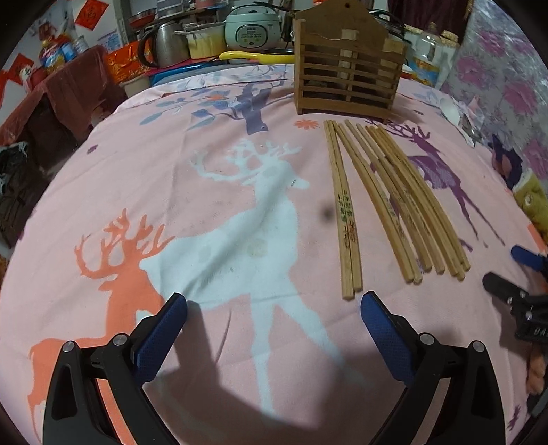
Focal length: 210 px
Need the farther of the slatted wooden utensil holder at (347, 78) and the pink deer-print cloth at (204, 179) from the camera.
The slatted wooden utensil holder
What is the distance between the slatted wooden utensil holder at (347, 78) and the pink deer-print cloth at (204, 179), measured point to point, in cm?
Roughly 22.8 centimeters
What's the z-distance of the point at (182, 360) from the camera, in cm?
Roughly 9.1 centimeters
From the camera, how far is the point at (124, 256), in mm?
Roughly 128 millimeters
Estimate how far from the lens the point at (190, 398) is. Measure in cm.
Roughly 7.7 centimeters
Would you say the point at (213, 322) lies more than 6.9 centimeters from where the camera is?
Yes
